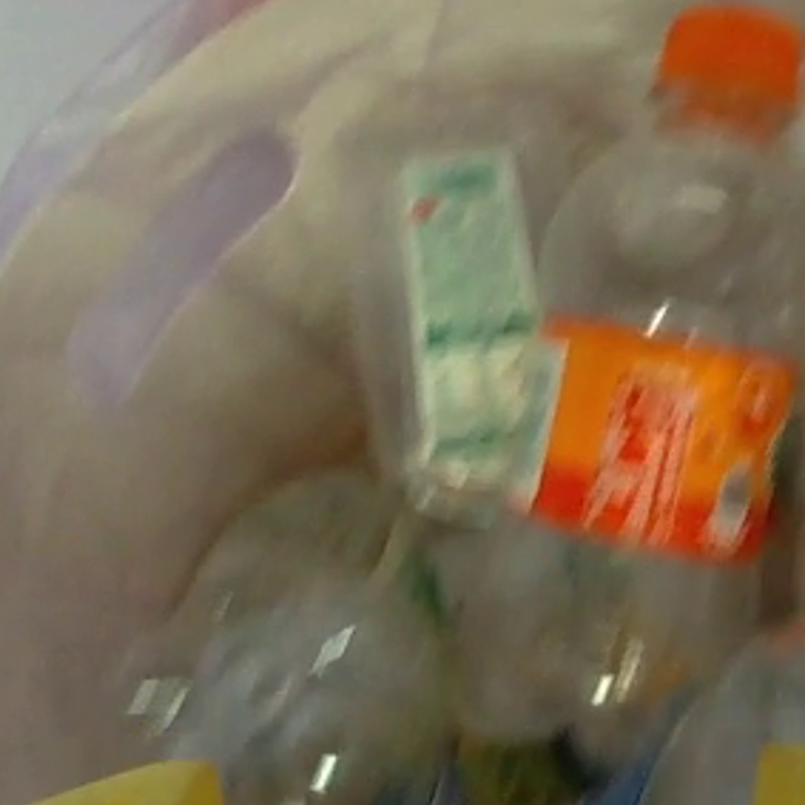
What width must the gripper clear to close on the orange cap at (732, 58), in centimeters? 2.9
